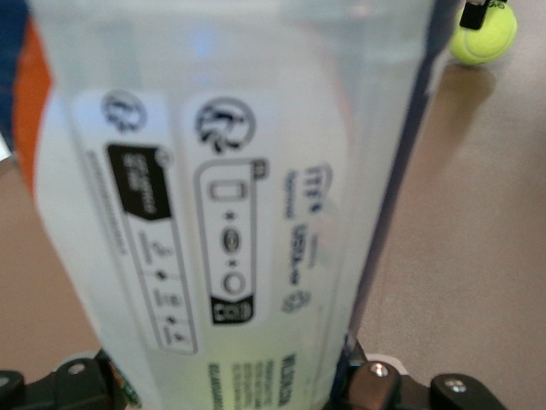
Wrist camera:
Input: Depth comparison between point [97, 254] and the ball at pixel [484, 36]: which is farther?
Output: The ball at pixel [484, 36], it's more distant.
Input: Estimate the camera's range to point [396, 225]. No need to be exact.
Output: About 281 mm from the camera.
Input: what depth is point [426, 294] at
No need to be exact.
Output: Roughly 239 mm.
Input: Camera distance of point [519, 249]? No need to be exact.
Output: 257 mm or so.
Input: Now find how far the ball at pixel [484, 36] is from point [426, 294]. No need to be exact.
Output: 313 mm
Input: What depth would a depth sensor at the camera report for point [105, 105]? No need to be exact.
Output: Its depth is about 52 mm.
Input: Going by depth from the camera, is point [40, 385] the nearer one relative to point [223, 402]?
Output: no
Input: Between point [223, 402] and point [519, 249], what's the distance? No need to be exact.
Output: Just about 247 mm.
